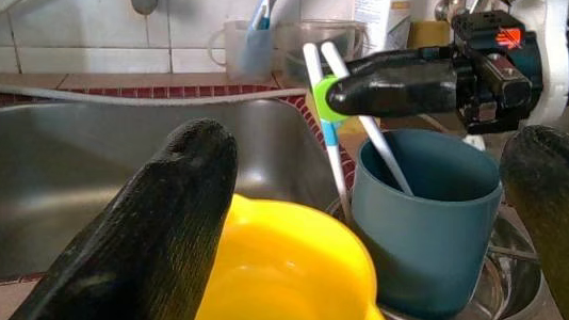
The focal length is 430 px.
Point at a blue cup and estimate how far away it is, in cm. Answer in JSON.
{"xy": [423, 218], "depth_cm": 21.0}
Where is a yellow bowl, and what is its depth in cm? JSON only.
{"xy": [274, 298], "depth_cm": 22.7}
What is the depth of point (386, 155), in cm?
26.0
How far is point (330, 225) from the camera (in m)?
0.238
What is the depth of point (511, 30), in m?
0.208
